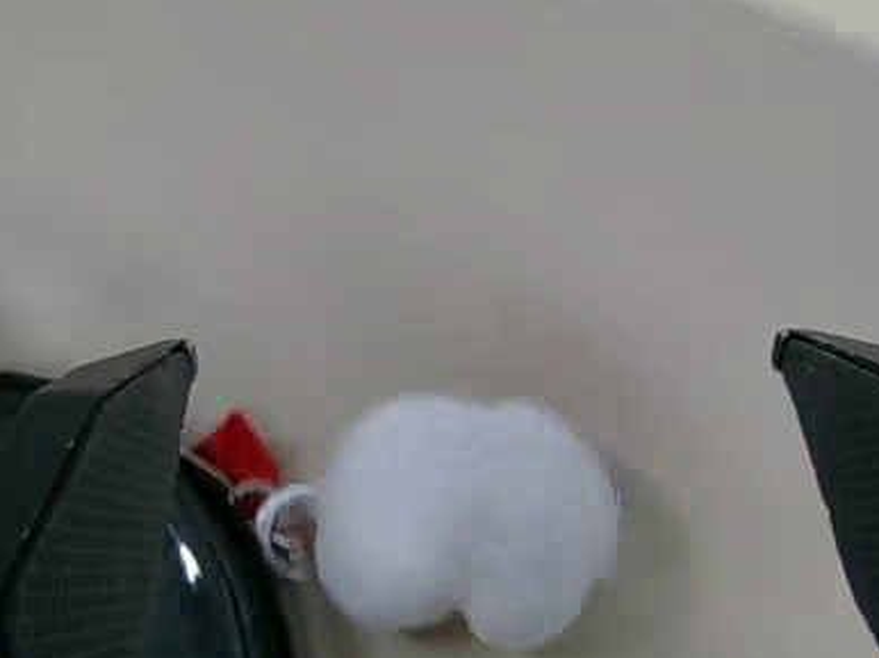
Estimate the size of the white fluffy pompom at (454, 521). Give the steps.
True span ~ 6.4 cm
Opposite edges: (320, 513), (618, 532)
Span in the image = sqrt((618 - 320)**2 + (532 - 513)**2) = 299 px
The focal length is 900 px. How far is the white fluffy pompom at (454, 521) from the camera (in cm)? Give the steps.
Distance = focal length * true span / span in the image = 900 * 6.4 / 299 = 19.3 cm
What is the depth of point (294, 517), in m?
0.211
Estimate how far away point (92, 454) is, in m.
0.074
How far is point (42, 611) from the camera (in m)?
0.064
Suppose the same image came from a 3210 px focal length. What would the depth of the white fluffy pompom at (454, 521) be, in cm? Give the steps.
Distance = focal length * true span / span in the image = 3210 * 6.4 / 299 = 68.7 cm
